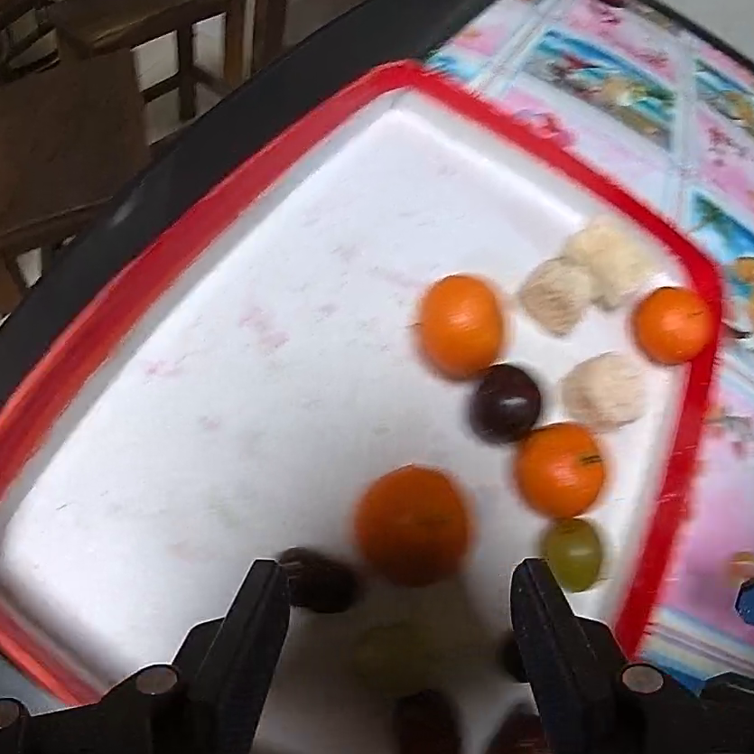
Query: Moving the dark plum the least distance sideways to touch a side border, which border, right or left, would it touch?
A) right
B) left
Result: A
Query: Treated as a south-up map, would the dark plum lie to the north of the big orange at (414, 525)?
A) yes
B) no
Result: B
